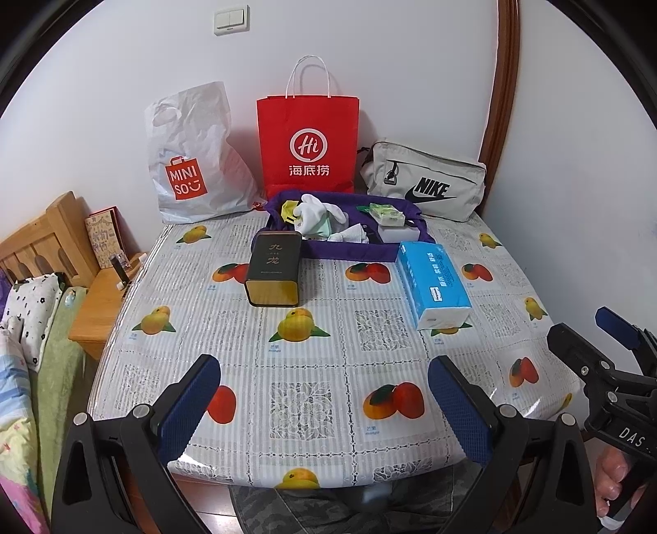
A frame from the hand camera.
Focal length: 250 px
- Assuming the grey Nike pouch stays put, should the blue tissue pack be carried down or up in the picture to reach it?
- Up.
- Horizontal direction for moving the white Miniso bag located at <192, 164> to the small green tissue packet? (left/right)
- Right.
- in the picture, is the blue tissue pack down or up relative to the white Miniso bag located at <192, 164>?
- Down.
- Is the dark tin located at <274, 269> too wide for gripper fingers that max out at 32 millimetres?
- Yes.
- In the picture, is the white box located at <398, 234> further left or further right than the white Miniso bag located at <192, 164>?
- Right.
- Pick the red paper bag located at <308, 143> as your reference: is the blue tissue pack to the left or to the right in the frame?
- Right.
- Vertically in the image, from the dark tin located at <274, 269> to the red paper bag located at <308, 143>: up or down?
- Up.
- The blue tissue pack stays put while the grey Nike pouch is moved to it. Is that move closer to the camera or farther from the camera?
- Closer.
